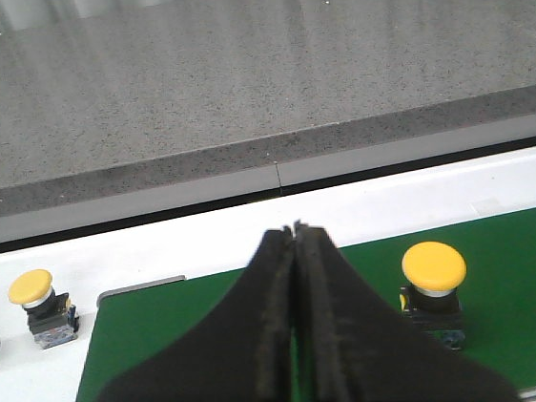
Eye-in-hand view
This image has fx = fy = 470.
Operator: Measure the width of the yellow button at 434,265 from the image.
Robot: 0.04 meters.
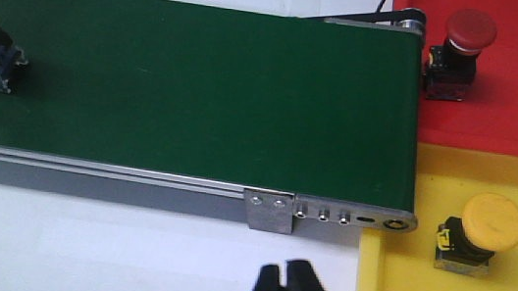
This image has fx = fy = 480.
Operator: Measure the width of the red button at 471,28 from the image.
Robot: 0.04 meters.
